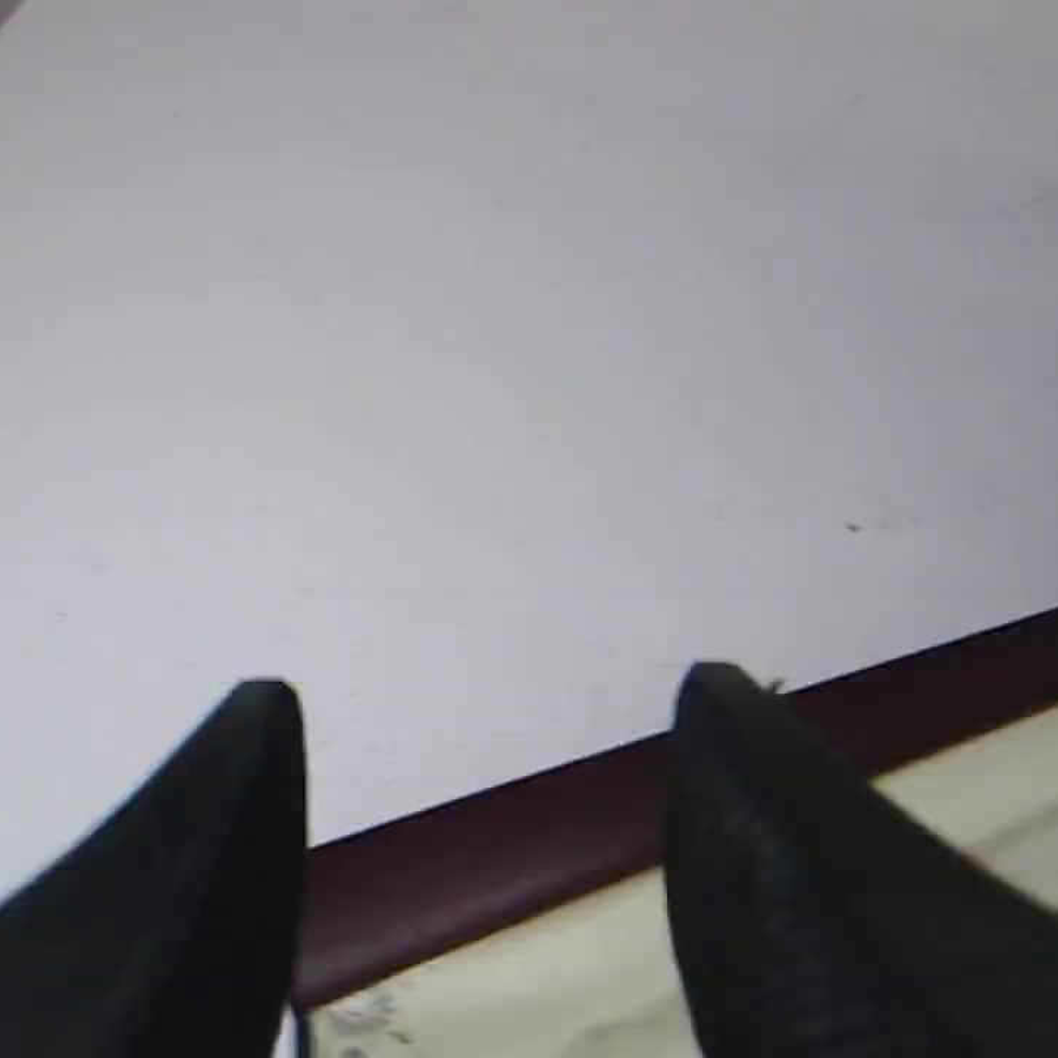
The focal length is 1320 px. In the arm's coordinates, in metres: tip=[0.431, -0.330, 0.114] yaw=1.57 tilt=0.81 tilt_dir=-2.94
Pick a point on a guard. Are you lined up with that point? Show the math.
Guard: pixel (556, 839)
Spot straight below the gripper: (620, 933)
Offset right in the picture ≈ -0.011 m
Offset up in the picture ≈ 0.017 m
Picture right, in the arm's axes = (cos(yaw), sin(yaw)) = (cos(1.57), sin(1.57)) = (0.001, 1.000)
Picture up, in the arm's axes = (-sin(yaw), cos(yaw)) = (-1.000, 0.001)
Move = offset right * picture right + offset up * picture up = -0.011 * (0.001, 1.000) + 0.017 * (-1.000, 0.001) = (-0.017, -0.011) m
Target = tip + move = (0.431, -0.330) + (-0.017, -0.011) = (0.414, -0.341) m
Length of the move = sqrt((-0.017)^2 + (-0.011)^2) = 0.02025 m
Lined up (within 0.02 m)? 0.02025 >= 0.02, so no
